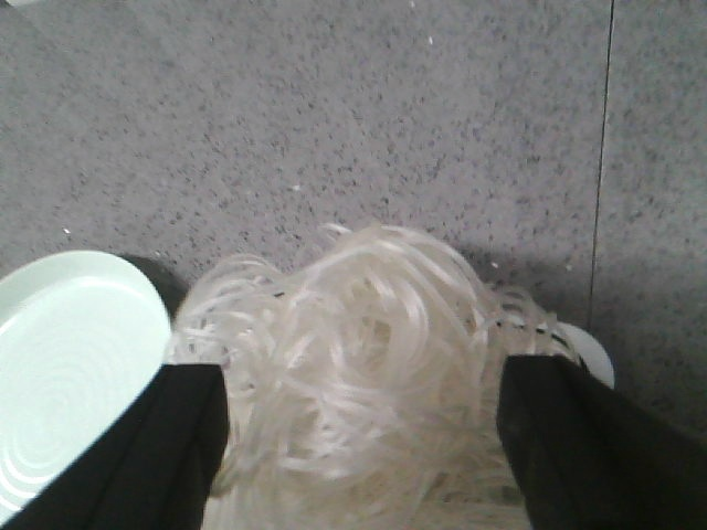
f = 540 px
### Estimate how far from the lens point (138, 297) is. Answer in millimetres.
The depth is 298 mm.

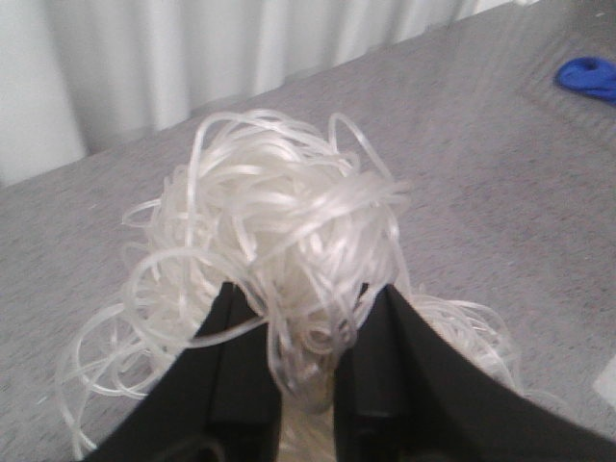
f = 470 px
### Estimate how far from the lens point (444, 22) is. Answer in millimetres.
The depth is 788 mm.

